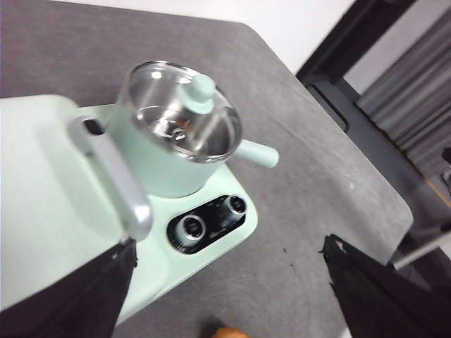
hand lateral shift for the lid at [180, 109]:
left by 6.1 centimetres
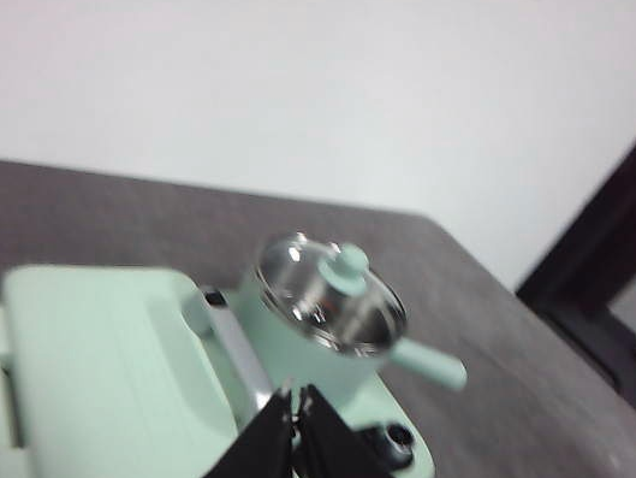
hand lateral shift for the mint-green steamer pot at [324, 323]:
right by 2.4 centimetres
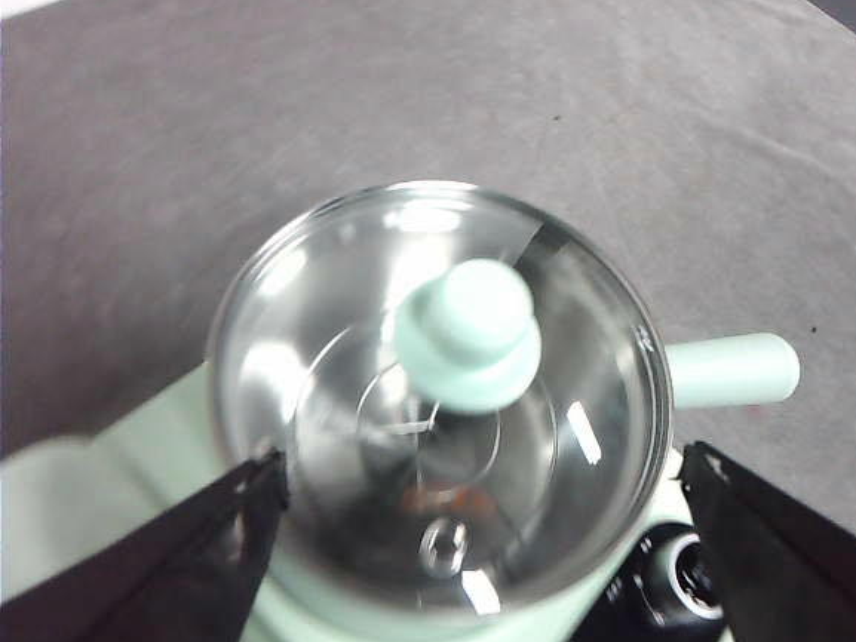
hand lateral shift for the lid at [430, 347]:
left by 1.8 centimetres
